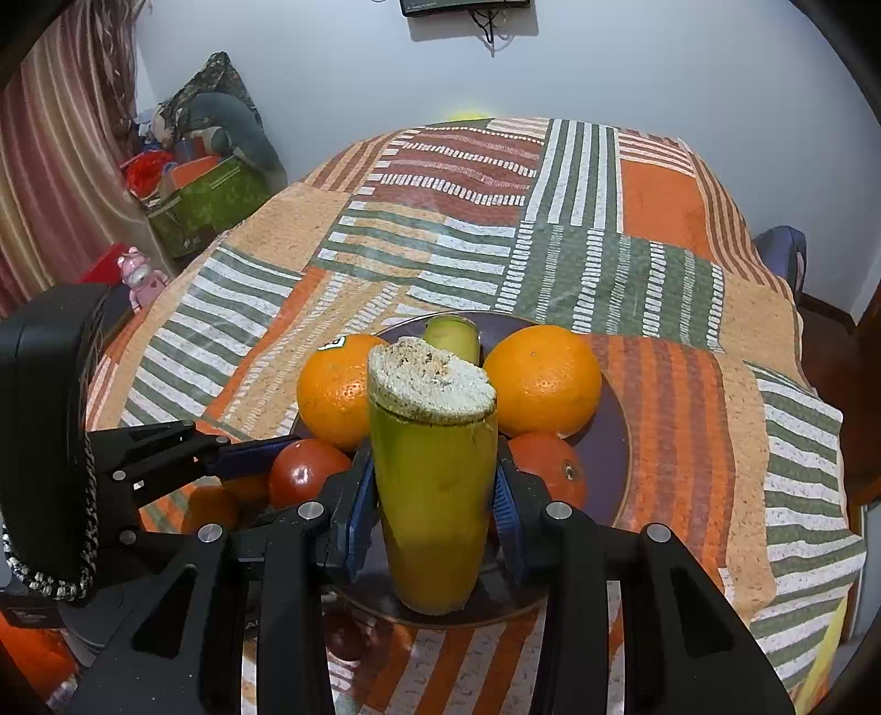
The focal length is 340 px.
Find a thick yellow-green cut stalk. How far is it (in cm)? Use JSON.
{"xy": [436, 495], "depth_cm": 8.5}
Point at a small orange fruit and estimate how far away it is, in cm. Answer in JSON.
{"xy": [213, 506], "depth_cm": 15.8}
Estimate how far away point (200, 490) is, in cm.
16.3
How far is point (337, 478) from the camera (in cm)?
9.4
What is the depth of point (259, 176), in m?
1.24
